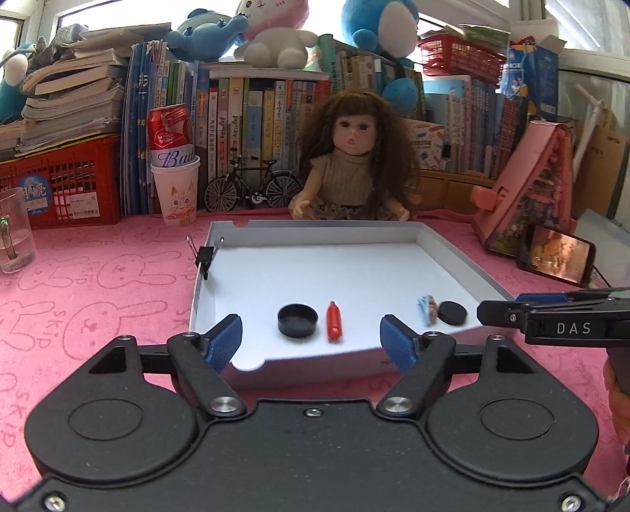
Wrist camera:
**Checking: how far is the black round cap at (297, 320) from my camera right now?
A: 61 mm B: 121 mm C: 244 mm**
C: 244 mm

**Find the real distance, not the image one, between the spot at pixel (345, 356) and the black round cap at (297, 320).
A: 34 mm B: 16 mm C: 73 mm**
C: 73 mm

**How far from the camera would you say the shallow white cardboard tray at (429, 244) is?
A: 214 mm B: 398 mm C: 115 mm D: 742 mm**
B: 398 mm

**Tell me the distance from the viewpoint to the spot at pixel (364, 17).
A: 272 mm B: 432 mm**
B: 432 mm

**I want to know how far the spot at pixel (281, 262) is from the camera.
A: 343 mm B: 690 mm C: 170 mm**
A: 343 mm

**i need the depth for the spot at pixel (82, 331)
A: 196 mm B: 131 mm**
A: 196 mm

